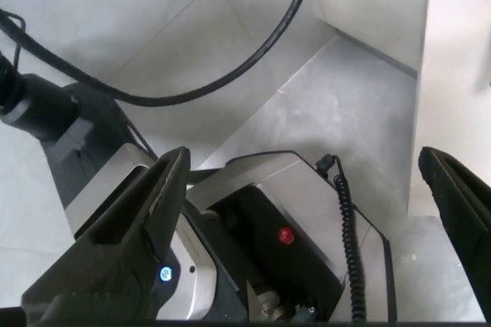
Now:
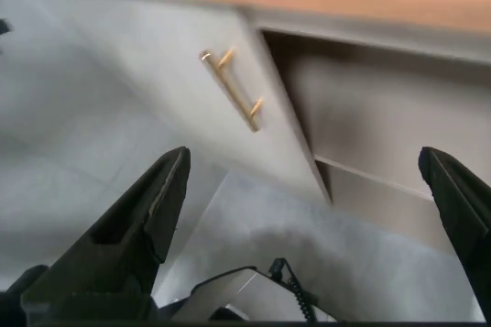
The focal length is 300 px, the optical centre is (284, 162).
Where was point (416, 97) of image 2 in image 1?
out of view
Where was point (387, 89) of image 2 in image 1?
out of view
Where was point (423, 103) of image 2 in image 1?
out of view
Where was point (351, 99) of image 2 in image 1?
out of view
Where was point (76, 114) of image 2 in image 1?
out of view
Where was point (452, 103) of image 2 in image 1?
out of view
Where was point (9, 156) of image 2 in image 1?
out of view
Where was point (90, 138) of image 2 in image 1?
out of view
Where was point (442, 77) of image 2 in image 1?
out of view
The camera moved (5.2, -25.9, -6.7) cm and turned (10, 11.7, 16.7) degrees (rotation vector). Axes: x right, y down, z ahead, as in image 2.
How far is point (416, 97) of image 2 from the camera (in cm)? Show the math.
Same point in image 1: out of view, so can't triangulate
Estimated depth ≈ 51.1 cm
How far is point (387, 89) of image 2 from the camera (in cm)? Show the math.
Same point in image 1: out of view, so can't triangulate
Estimated depth ≈ 53.4 cm
